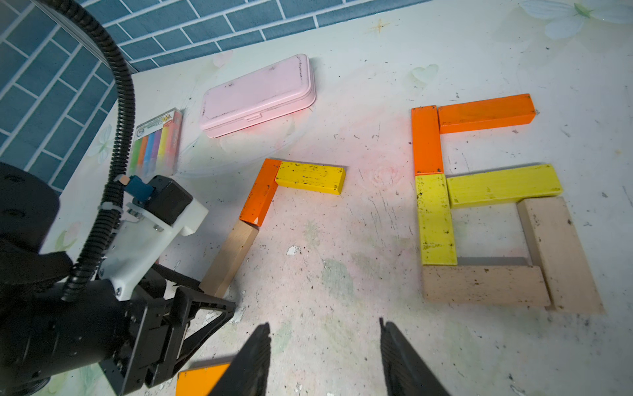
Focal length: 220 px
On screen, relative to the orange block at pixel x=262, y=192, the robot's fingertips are lower.
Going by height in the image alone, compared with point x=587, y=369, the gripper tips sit higher.
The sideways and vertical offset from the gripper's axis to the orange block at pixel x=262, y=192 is 3.1 inches left and 1.2 inches down.
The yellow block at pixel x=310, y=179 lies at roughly 11.1 inches from the camera.
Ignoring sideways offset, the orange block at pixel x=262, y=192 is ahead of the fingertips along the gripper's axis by 8.3 inches.
